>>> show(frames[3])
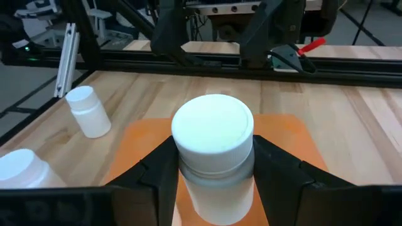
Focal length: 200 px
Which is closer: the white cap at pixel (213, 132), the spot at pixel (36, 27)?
the white cap at pixel (213, 132)
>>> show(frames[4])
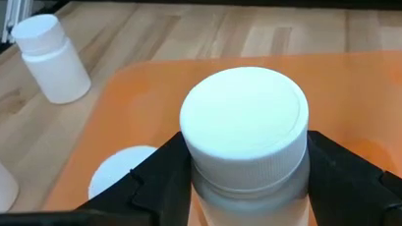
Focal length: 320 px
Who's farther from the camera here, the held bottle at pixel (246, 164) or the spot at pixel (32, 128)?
the spot at pixel (32, 128)
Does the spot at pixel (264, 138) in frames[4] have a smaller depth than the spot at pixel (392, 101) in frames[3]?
yes
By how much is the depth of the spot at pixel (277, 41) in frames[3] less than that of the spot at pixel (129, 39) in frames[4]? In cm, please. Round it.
17 centimetres
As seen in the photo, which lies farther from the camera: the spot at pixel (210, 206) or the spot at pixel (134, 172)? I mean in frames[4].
the spot at pixel (210, 206)
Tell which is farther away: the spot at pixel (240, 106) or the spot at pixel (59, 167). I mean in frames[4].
the spot at pixel (59, 167)
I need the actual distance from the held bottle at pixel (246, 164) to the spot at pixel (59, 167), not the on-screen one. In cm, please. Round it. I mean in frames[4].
19 centimetres
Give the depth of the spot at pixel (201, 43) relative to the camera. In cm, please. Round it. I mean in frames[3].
56 centimetres
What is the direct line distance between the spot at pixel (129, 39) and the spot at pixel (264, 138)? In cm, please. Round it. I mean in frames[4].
30 centimetres
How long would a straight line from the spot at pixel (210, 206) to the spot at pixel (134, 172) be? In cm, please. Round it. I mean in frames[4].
4 centimetres
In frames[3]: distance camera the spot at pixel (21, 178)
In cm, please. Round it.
18 centimetres
